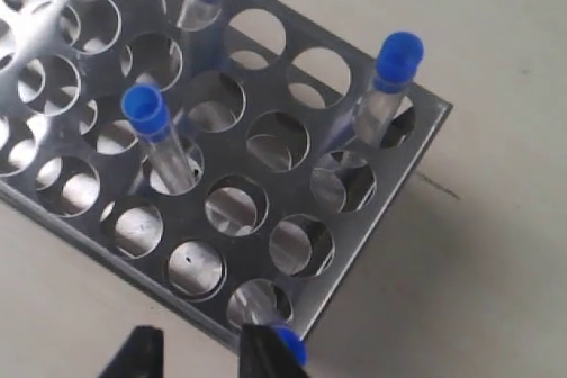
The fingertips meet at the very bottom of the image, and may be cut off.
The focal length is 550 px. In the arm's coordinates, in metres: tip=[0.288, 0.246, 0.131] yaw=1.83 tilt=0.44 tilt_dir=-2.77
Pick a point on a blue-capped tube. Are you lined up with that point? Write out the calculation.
Blue-capped tube: pixel (145, 110)
Spot straight below the gripper: (209, 330)
Gap right in the picture ≈ -0.018 m
Gap up in the picture ≈ 0.064 m
Picture right, in the arm's axes = (cos(yaw), sin(yaw)) = (cos(1.83), sin(1.83)) = (-0.256, 0.967)
Picture up, in the arm's axes = (-sin(yaw), cos(yaw)) = (-0.967, -0.256)
Move = gap right * picture right + gap up * picture up = -0.018 * (-0.256, 0.967) + 0.064 * (-0.967, -0.256) = (-0.057, -0.034) m
Target = tip + move = (0.288, 0.246) + (-0.057, -0.034) = (0.231, 0.212) m
Length of the move = sqrt((-0.057)^2 + (-0.034)^2) = 0.066 m
Lined up (within 0.02 m)? 0.066 >= 0.02, so no
